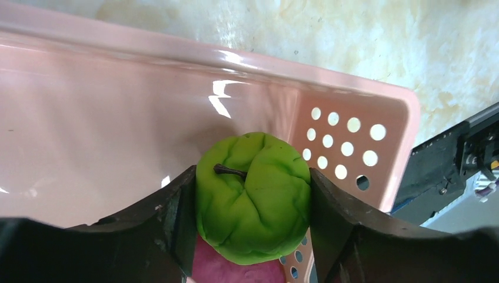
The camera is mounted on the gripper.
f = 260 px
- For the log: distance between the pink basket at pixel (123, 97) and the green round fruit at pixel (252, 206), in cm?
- 9.0 cm
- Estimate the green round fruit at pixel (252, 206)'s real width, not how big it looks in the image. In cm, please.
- 5.2 cm
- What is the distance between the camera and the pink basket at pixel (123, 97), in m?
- 0.136 m
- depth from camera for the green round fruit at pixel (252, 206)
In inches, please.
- 4.3 in
